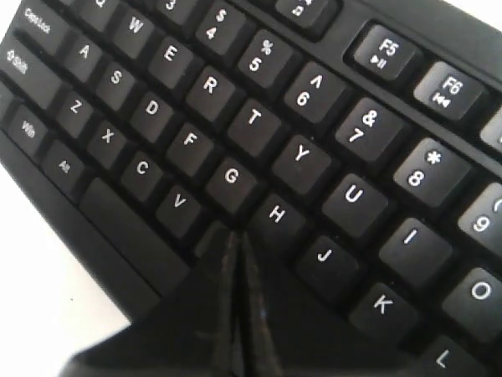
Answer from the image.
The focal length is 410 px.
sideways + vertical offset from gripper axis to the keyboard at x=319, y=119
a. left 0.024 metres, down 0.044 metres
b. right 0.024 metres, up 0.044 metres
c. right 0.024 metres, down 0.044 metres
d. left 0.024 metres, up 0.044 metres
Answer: b.
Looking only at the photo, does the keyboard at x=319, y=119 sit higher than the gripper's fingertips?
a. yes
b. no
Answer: a.
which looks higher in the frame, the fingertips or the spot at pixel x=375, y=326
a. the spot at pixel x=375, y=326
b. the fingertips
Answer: b.
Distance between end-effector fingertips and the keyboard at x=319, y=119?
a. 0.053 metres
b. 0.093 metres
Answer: a.
